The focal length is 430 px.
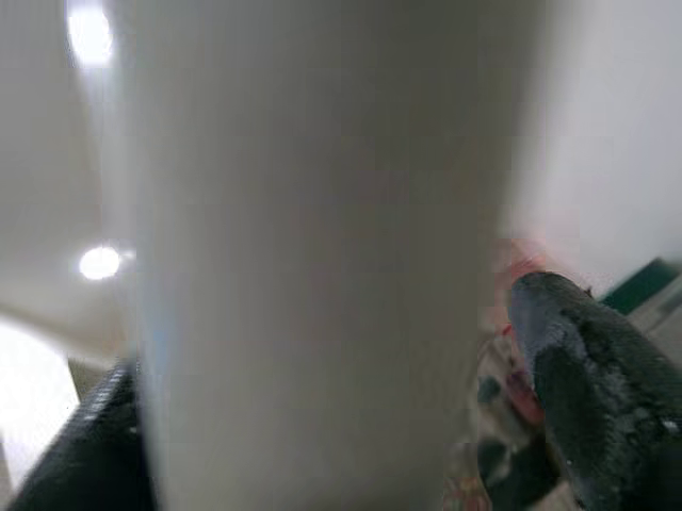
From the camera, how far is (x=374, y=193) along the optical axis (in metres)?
0.061

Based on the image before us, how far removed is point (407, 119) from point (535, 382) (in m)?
0.056

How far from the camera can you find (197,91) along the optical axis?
0.156 ft

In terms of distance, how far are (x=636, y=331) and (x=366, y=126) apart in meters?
0.055

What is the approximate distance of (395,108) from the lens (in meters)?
0.063

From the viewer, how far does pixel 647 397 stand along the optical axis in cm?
5.8

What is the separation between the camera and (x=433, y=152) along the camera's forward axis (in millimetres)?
77

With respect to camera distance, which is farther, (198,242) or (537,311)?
(537,311)

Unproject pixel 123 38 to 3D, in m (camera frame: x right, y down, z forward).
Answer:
(-0.032, -0.031, 0.063)

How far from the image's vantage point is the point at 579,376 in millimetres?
68

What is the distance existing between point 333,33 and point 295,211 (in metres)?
0.023

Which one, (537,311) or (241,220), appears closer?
(241,220)

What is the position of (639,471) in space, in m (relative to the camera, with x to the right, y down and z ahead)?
(0.040, 0.030, 0.059)

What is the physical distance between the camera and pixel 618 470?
61mm

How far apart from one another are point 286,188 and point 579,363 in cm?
5.3

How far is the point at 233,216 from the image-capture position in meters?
0.057

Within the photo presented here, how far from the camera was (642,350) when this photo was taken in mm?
64

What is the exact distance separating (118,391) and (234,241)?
0.031 metres

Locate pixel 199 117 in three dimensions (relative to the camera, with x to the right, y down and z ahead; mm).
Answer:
(-16, -15, 49)
